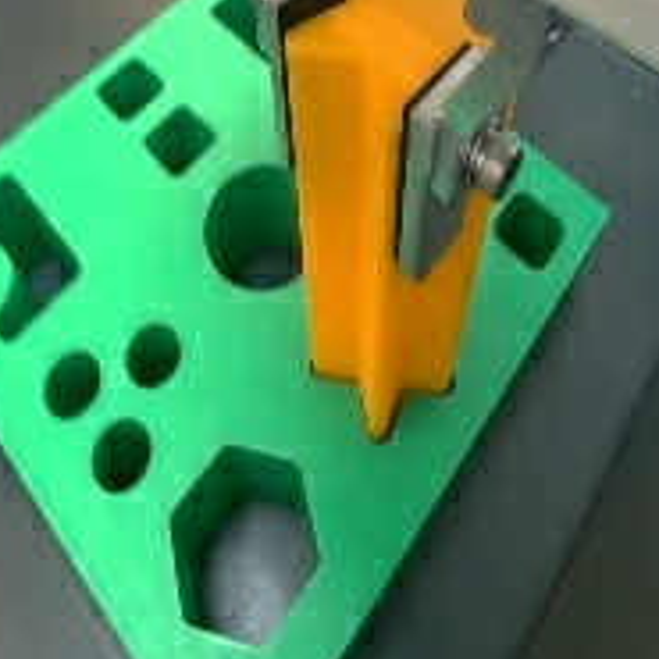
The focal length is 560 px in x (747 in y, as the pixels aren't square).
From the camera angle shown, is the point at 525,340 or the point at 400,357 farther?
the point at 525,340

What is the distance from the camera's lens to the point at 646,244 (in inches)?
11.97

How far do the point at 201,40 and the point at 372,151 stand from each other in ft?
0.643

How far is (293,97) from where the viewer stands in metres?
0.133

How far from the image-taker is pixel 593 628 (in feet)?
0.756

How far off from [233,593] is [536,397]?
15.7 cm

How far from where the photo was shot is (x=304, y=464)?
207 millimetres

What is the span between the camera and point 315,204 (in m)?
0.154

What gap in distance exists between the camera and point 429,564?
242mm

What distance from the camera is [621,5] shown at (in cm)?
7.0

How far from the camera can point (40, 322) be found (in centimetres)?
22.9

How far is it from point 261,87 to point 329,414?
137mm

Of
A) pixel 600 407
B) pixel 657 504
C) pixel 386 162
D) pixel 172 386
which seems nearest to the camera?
pixel 386 162

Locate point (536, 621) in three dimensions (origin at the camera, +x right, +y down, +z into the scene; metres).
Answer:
(0.087, 0.092, 0.235)

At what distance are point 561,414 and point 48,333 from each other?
0.232 m

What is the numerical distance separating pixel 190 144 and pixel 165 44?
0.043m

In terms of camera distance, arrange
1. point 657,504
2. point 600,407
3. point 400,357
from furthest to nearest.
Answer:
point 600,407 > point 657,504 > point 400,357

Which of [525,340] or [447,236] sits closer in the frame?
[447,236]

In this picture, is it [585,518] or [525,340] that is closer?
[525,340]

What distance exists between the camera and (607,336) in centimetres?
28.3

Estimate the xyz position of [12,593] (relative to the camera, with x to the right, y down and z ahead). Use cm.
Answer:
(-13.4, 8.3, 23.7)

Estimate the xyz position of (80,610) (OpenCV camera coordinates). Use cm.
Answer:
(-10.4, 8.8, 23.5)

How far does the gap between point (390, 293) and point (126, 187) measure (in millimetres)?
154
